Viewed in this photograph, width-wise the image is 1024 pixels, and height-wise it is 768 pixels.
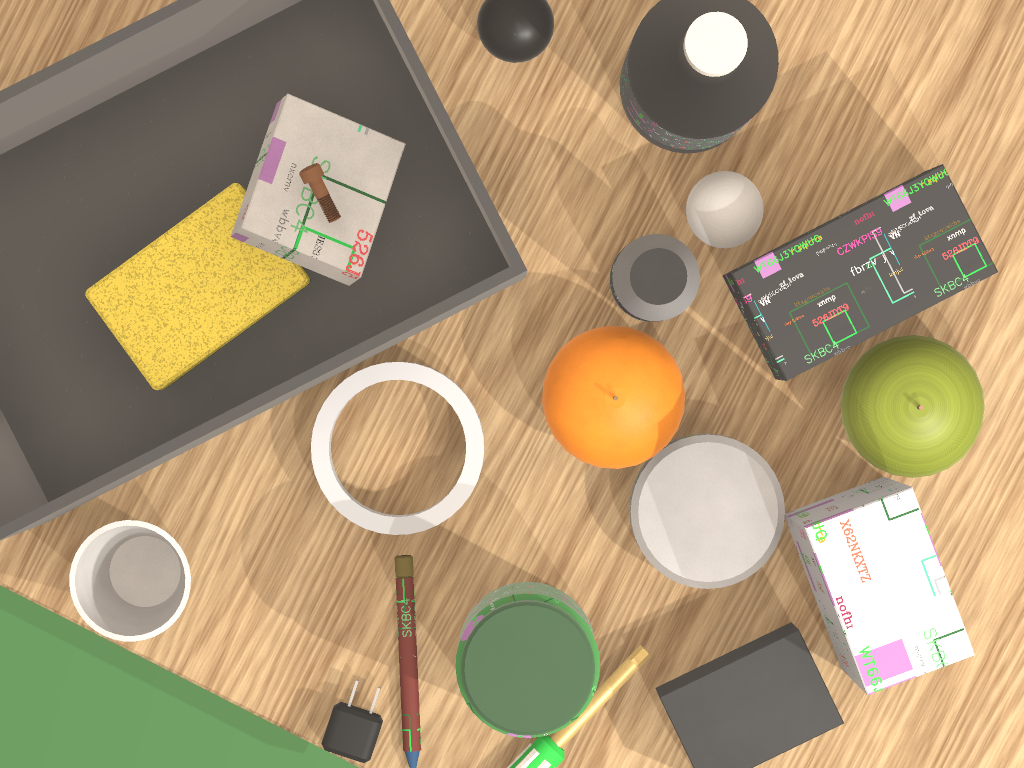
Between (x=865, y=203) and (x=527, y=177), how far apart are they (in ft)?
0.65

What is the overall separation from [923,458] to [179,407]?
0.41 metres

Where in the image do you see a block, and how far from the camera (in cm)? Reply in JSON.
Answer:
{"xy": [750, 703], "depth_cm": 207.5}

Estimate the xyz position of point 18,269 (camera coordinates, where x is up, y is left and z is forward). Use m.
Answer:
(0.064, 0.275, 2.125)

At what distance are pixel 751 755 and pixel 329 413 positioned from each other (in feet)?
0.98

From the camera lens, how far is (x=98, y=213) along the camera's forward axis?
2.12 meters

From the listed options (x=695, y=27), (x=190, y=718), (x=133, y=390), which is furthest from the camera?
(x=190, y=718)

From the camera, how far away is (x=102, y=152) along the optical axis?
2.12m

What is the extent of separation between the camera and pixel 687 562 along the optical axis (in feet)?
6.87

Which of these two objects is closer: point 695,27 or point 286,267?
point 695,27

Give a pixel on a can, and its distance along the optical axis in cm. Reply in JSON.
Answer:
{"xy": [707, 511], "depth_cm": 209.4}

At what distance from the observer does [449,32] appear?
212.6 centimetres

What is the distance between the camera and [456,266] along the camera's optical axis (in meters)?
2.12

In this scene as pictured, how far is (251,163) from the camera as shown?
2.12m

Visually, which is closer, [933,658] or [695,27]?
[695,27]

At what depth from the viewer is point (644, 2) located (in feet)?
6.97

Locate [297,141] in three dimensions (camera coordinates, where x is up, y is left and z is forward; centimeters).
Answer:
(13.2, 11.7, 208.1)

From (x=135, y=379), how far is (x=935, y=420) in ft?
1.46

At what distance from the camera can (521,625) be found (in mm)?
2005
